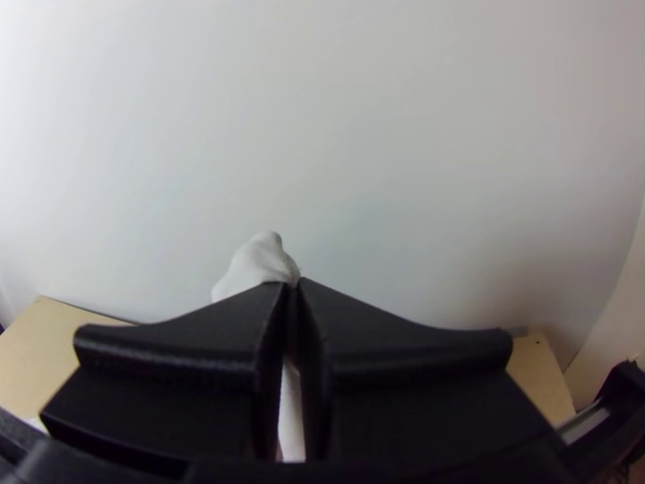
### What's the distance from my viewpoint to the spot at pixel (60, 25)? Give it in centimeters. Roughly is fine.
27 centimeters from the camera.

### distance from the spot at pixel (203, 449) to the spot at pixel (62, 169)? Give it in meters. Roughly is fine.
Straight line: 0.61 meters.

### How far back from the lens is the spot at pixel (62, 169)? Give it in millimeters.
The spot at pixel (62, 169) sits about 405 millimeters away.

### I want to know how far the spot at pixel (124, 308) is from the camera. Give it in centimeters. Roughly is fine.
Somewhere near 56 centimeters.

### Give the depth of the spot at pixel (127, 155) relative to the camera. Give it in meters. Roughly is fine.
Close to 0.39 meters.

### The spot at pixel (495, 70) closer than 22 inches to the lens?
Yes.

